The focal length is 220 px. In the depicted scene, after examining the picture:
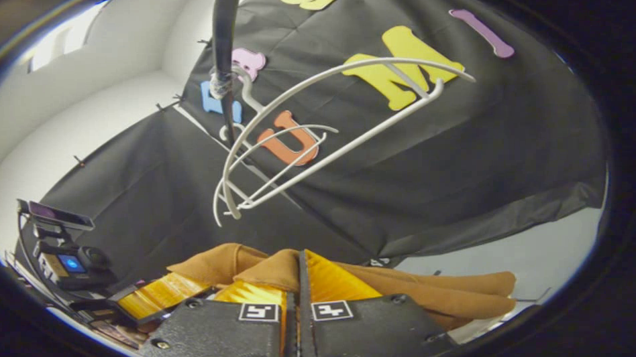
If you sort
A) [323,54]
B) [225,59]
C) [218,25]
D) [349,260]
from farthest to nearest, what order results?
[349,260], [323,54], [225,59], [218,25]

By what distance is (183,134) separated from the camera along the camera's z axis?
0.86 meters

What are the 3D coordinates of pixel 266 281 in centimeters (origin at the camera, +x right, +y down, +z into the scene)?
(-2.4, 6.0, 9.4)

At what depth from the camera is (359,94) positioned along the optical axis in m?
0.63

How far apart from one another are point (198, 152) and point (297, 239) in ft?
2.15

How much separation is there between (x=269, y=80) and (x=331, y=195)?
547 mm

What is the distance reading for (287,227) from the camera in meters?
0.92

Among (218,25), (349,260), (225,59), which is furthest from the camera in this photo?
(349,260)

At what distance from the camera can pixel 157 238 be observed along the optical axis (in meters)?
1.01

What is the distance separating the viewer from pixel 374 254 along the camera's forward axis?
2.886 feet

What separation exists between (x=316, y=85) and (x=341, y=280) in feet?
2.26

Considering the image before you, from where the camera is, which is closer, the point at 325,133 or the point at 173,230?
the point at 325,133

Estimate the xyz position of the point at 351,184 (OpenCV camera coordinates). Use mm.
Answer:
(126, 25, 783)

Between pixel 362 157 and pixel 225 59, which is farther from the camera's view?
pixel 362 157

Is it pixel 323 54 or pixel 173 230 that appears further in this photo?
pixel 173 230

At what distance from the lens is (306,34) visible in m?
0.56

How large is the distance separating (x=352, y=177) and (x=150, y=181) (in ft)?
3.90

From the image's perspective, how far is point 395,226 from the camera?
804 millimetres

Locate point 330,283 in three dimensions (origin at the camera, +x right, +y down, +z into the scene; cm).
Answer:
(0.8, 6.1, 9.8)

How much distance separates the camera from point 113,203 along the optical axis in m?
0.97

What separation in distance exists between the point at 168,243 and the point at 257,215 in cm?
69.1

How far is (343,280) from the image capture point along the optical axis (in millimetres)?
101

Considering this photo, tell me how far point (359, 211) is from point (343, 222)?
86 millimetres
